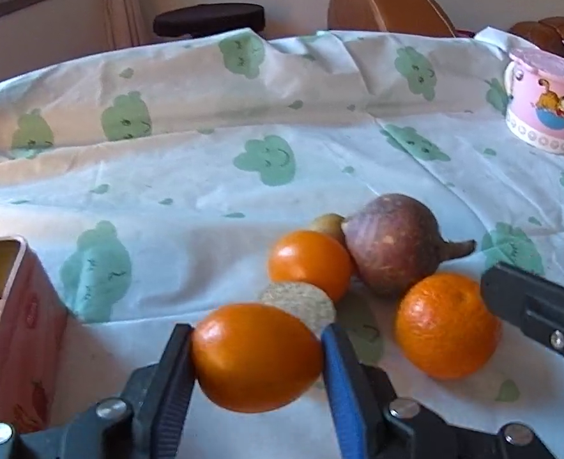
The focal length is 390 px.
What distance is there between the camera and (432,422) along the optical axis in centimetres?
7.3

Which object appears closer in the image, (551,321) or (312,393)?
(551,321)

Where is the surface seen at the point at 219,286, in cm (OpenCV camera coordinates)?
(-3.1, 2.8, 19.3)

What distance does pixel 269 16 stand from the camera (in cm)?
216.8

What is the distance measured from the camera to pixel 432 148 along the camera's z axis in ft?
1.007

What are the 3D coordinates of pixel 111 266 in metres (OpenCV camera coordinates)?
(-0.093, 0.020, 0.200)

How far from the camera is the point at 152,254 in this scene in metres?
0.207

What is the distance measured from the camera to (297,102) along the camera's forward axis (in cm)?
33.6

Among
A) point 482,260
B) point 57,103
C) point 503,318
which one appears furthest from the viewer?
point 57,103

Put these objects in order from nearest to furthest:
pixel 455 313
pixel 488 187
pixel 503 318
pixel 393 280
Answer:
pixel 503 318, pixel 455 313, pixel 393 280, pixel 488 187

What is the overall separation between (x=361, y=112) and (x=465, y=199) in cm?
14.5

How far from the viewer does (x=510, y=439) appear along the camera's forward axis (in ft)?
0.208

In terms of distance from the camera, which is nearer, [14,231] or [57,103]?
[14,231]

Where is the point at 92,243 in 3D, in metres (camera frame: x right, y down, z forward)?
(-0.112, 0.008, 0.213)

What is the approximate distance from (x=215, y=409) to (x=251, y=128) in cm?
23.8

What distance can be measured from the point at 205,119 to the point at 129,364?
227 millimetres

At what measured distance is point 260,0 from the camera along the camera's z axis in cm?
210.3

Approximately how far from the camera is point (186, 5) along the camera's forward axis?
2111mm

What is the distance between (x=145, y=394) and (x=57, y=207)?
20.7 centimetres

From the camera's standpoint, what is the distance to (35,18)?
1284 millimetres

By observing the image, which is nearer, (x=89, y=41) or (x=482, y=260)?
(x=482, y=260)

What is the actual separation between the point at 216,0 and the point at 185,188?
7.643ft

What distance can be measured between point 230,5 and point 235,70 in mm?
1980
